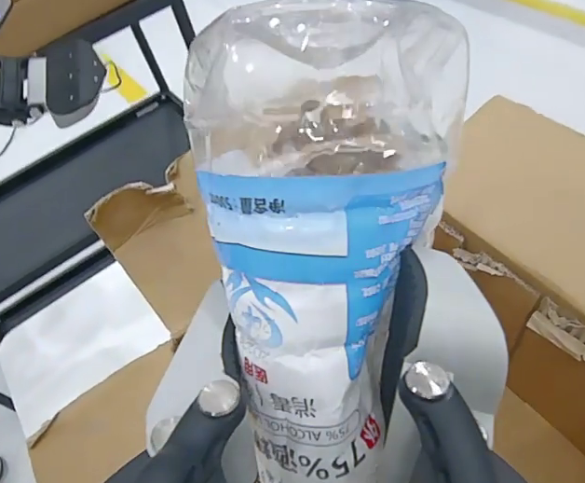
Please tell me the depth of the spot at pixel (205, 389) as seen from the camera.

3.4 in

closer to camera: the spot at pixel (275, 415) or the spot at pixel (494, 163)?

the spot at pixel (275, 415)

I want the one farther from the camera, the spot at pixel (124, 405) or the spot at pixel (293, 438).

the spot at pixel (124, 405)

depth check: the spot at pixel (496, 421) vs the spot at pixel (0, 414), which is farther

the spot at pixel (0, 414)

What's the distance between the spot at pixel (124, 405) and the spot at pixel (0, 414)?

41.8 in

